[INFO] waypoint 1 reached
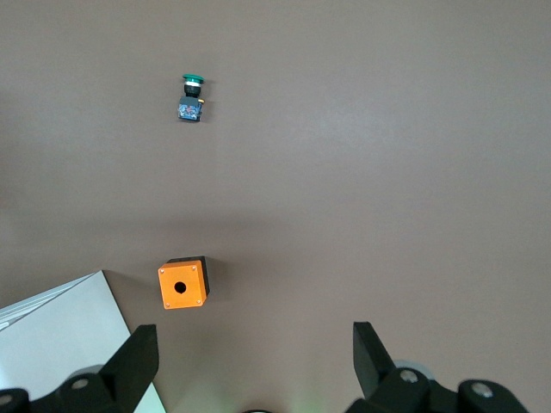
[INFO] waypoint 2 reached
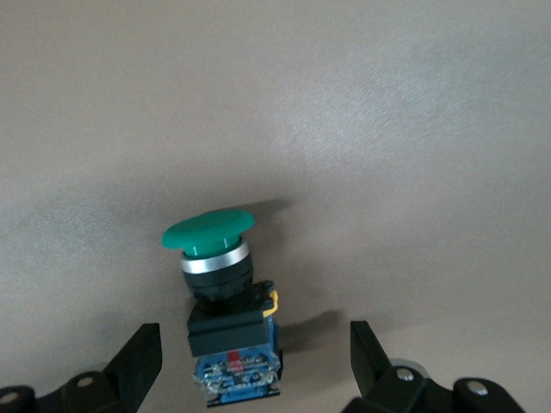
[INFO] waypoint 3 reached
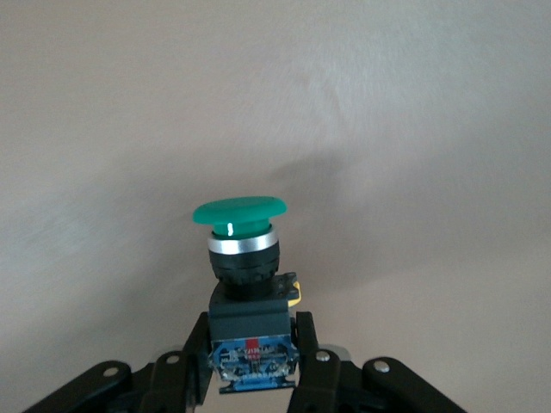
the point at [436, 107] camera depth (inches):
7.2
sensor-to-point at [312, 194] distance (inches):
7.5
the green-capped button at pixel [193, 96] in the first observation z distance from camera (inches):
24.1
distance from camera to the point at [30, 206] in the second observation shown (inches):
6.4
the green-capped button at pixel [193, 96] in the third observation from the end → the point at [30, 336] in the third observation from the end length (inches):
17.9
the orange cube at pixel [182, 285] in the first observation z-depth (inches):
24.3
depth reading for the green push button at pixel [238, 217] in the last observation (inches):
5.3
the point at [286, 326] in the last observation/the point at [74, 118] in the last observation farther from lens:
point at [74, 118] in the last observation
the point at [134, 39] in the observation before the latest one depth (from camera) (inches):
5.9
